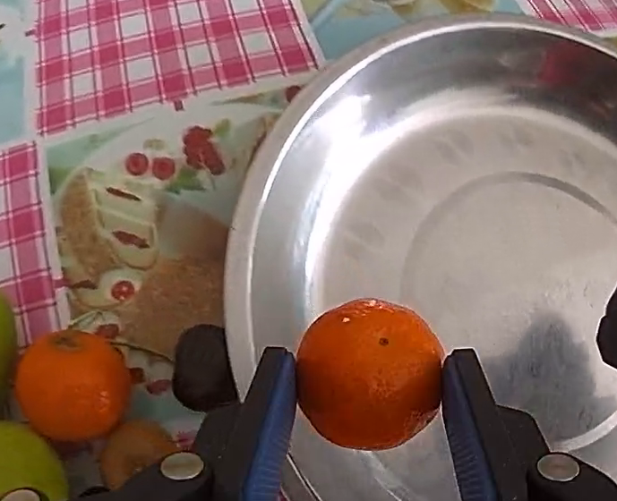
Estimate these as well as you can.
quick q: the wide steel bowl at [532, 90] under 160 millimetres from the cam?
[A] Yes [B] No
B
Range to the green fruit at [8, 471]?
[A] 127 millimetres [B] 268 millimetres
A
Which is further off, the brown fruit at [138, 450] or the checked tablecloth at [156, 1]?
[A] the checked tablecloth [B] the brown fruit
A
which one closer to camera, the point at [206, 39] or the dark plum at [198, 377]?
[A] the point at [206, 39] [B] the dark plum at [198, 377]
B
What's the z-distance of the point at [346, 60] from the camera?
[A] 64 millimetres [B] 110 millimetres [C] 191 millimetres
C
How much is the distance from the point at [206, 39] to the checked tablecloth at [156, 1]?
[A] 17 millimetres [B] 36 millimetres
B
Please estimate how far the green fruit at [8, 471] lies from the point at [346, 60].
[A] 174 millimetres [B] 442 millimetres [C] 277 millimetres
A
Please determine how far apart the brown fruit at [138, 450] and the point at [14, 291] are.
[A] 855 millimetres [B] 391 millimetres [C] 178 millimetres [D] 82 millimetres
D
